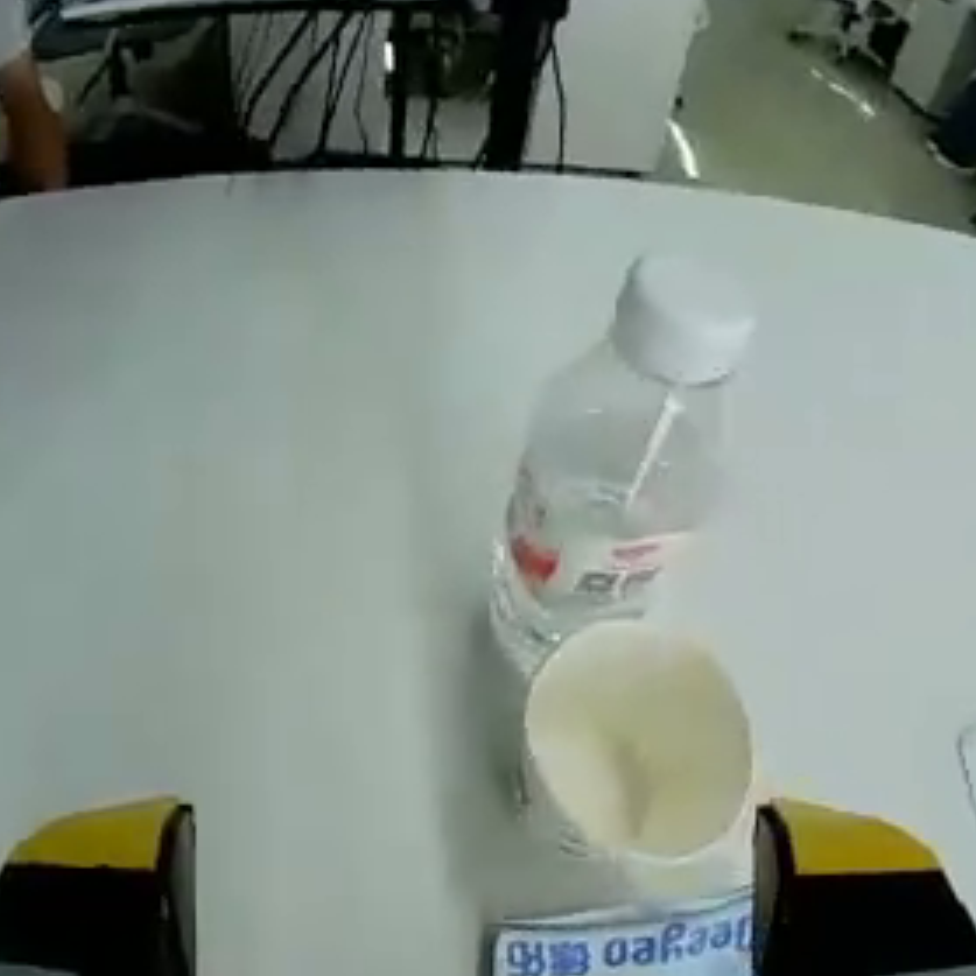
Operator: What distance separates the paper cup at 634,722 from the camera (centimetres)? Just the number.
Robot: 23.3
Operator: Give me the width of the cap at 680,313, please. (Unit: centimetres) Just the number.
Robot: 3.1
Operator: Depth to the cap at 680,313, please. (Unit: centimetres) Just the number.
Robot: 15.6
